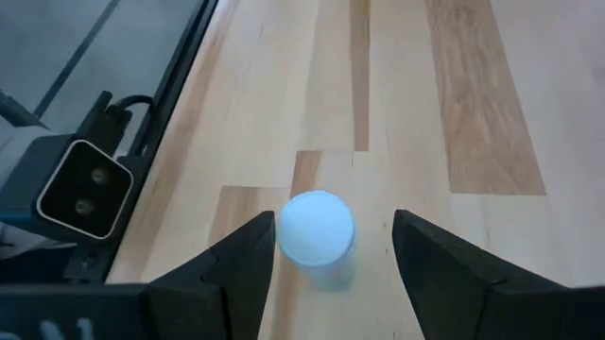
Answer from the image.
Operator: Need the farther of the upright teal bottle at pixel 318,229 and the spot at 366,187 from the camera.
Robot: spot at 366,187
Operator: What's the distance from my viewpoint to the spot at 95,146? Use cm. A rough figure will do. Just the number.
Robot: 15
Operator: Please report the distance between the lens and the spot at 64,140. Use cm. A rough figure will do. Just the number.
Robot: 14
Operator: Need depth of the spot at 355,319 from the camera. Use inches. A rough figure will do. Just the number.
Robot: 6
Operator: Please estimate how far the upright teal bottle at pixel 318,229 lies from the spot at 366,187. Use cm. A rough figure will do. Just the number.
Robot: 8
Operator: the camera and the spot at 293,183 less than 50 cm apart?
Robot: yes
